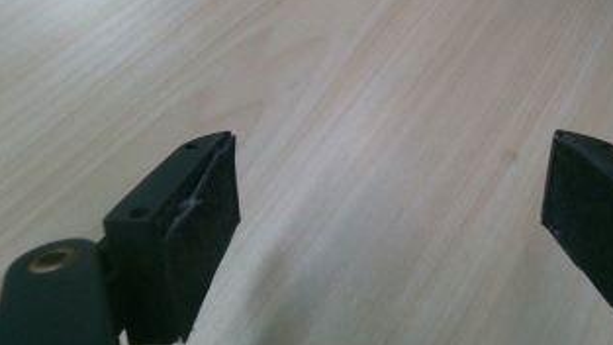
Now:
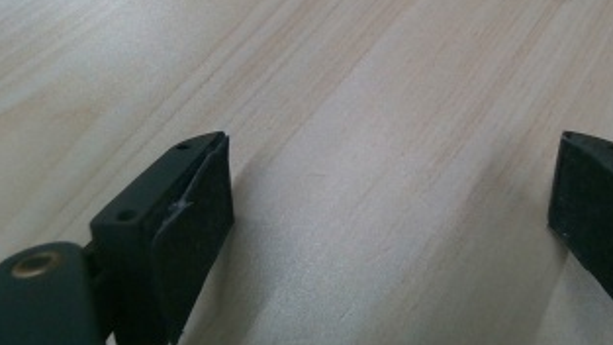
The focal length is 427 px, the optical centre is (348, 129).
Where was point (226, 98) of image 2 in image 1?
hidden
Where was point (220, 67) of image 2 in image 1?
hidden
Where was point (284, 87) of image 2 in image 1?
[254, 255]
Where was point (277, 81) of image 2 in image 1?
[247, 248]
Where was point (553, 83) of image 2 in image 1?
[496, 252]
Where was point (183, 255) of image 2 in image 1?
on the gripper
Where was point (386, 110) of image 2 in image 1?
[345, 282]
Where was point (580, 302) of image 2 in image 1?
out of view
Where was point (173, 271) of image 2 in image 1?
on the gripper
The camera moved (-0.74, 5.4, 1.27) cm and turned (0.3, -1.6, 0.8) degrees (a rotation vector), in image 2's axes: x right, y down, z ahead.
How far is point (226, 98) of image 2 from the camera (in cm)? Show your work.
Match in image 1: hidden, so can't triangulate
Estimated depth ≈ 12.3 cm
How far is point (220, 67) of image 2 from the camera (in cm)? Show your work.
Match in image 1: hidden, so can't triangulate
Estimated depth ≈ 12.8 cm
